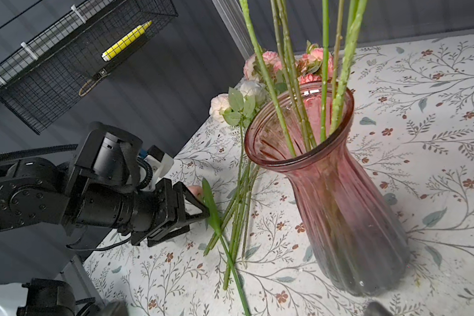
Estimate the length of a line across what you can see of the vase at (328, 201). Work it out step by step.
Physical size ≈ 21.6 cm
Edge pixels: (287, 93), (364, 295)
Size in the image = sqrt((364 - 287)^2 + (295 - 93)^2) = 216 px
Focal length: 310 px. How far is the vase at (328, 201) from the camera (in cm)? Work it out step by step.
Distance = focal length * physical size / size in the image = 310 * 21.6 / 216 = 31.0 cm
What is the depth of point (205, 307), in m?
0.44
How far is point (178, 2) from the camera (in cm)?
83.3
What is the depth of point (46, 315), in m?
0.40
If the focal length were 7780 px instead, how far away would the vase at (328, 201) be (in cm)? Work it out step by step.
Distance = focal length * physical size / size in the image = 7780 * 21.6 / 216 = 778.0 cm
